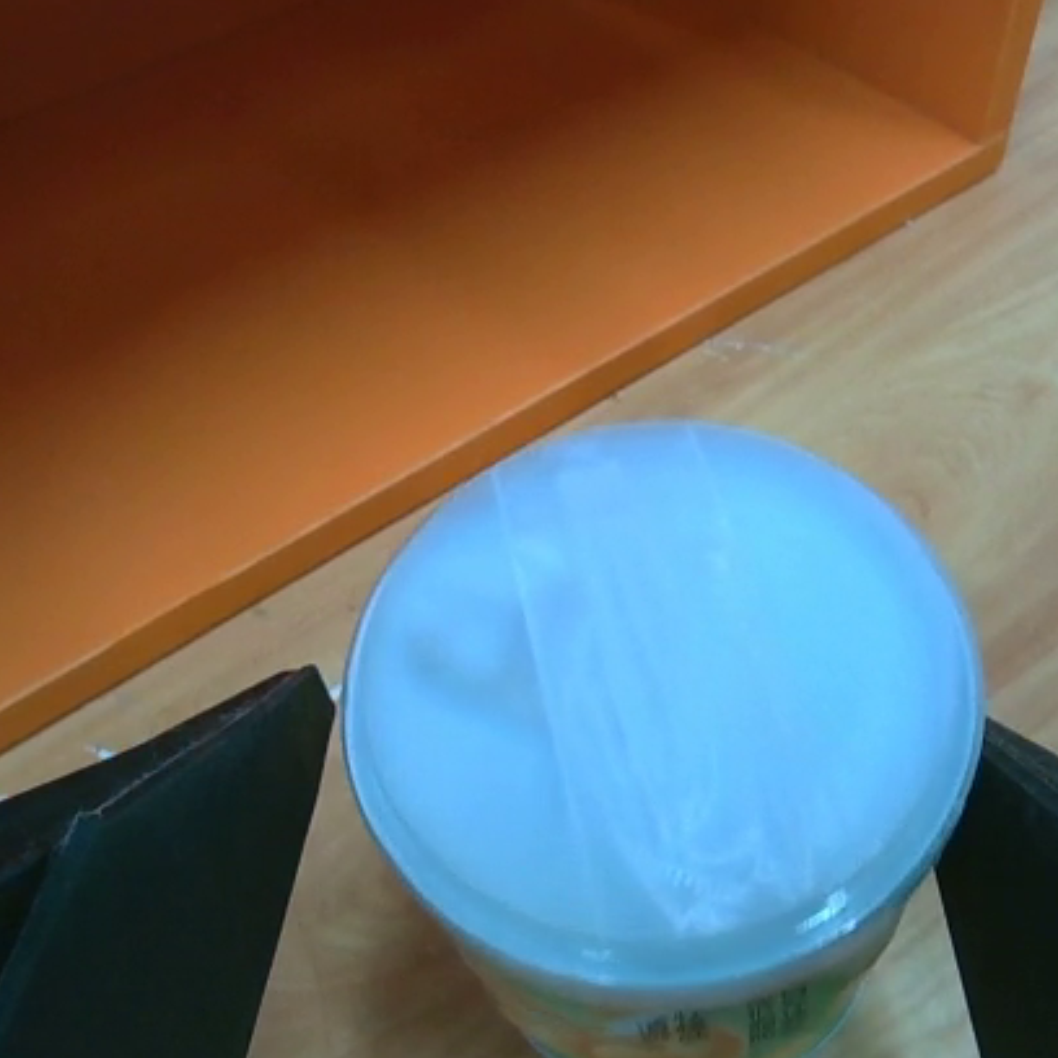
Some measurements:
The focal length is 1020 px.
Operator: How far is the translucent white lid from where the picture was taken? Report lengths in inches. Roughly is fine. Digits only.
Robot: 5
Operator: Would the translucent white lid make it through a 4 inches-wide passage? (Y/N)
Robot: Y.
